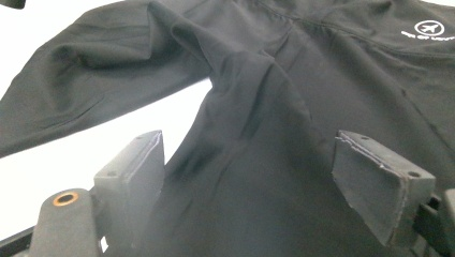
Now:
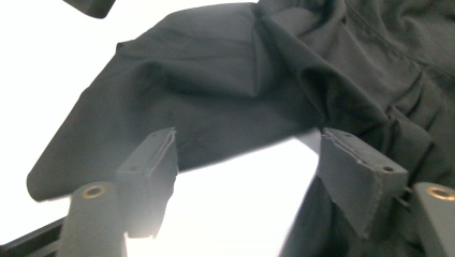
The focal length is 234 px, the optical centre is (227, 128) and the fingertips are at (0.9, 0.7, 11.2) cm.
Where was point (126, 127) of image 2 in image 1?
[52, 99]
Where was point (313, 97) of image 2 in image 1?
[194, 51]
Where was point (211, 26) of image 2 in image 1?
[123, 17]
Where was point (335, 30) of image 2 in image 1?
[218, 4]
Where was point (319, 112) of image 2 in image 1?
[204, 63]
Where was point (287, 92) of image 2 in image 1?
[183, 56]
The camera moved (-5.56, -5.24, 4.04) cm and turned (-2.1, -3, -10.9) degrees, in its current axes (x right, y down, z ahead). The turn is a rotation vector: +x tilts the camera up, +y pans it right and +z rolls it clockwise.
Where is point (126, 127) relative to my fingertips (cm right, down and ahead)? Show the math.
Match in image 1: (52, 99)
Lens distortion: small
With the camera's turn undone = (52, 99) rotated by (2.1, 3, 10.9) degrees = (78, 61)
Disparity in y = 61 - 127 = -66 px
Pixels from centre = 61 - 128 = -67 px
Depth = (focal length * move down - pixels from centre * move ahead) / disparity = (234 * (-5.24) - (-67) * 4.04) / (-66) = (-1226.16 - (-270.68)) / (-66) = -955.48 / (-66) = 14.5 cm
Right of the camera = (x - centre x) * depth / focal length = (126 - 227) * 14.5 / 234 = -6.3 cm
Down from the camera = (y - centre y) * depth / focal length = (127 - 128) * 14.5 / 234 = -0.1 cm
Offset = (right, down, depth) - fingertips = (-6.3, -0.1, 14.5) - (0.9, 0.7, 11.2) = (-7.2, -0.8, 3.3) cm
Between the fingers? no
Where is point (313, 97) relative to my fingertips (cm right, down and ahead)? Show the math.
Match in image 1: (194, 51)
Lens distortion: small
With the camera's turn undone = (194, 51) rotated by (2.1, 3, 10.9) degrees = (222, 38)
Disparity in x = 222 - 313 = -91 px
Pixels from centre = 222 - 227 = -5 px
Depth = (focal length * move right - pixels from centre * move ahead) / disparity = (234 * (-5.56) - (-5) * 4.04) / (-91) = (-1301.04 - (-20.2)) / (-91) = -1280.84 / (-91) = 14.1 cm
Right of the camera = (x - centre x) * depth / focal length = (313 - 227) * 14.1 / 234 = 5.2 cm
Down from the camera = (y - centre y) * depth / focal length = (97 - 128) * 14.1 / 234 = -1.9 cm
Offset = (right, down, depth) - fingertips = (5.2, -1.9, 14.1) - (0.9, 0.7, 11.2) = (4.3, -2.6, 2.9) cm
Between the fingers? no
